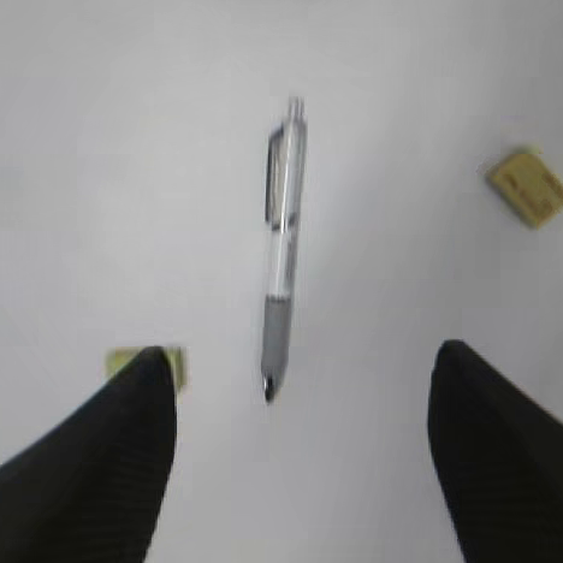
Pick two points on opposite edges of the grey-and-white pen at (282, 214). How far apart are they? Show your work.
Real span ~ 14.1 cm
Edge pixels: (271, 401), (290, 98)
Span in pixels = sqrt((290 - 271)**2 + (401 - 98)**2) = 304 px
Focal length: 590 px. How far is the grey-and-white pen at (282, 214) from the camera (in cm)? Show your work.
Depth = focal length * real span / span in pixels = 590 * 14.1 / 304 = 27.4 cm
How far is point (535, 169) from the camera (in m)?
0.256
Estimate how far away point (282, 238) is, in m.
0.263
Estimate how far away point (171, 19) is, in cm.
25.3
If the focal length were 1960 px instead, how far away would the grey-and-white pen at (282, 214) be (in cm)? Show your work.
Depth = focal length * real span / span in pixels = 1960 * 14.1 / 304 = 90.9 cm
